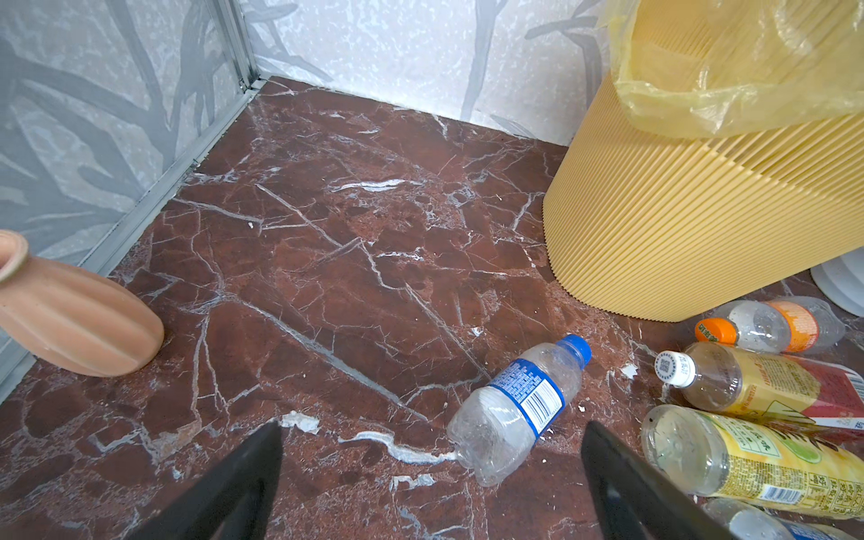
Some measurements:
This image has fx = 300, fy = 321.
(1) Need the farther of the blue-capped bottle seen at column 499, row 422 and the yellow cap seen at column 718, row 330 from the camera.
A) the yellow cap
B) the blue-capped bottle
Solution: A
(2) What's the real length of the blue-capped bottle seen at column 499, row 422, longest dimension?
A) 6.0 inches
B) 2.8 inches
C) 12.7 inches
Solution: A
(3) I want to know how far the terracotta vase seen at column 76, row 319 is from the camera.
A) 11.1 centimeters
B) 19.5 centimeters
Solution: B
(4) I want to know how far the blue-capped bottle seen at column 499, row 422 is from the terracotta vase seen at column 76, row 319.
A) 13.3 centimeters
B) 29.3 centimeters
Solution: B
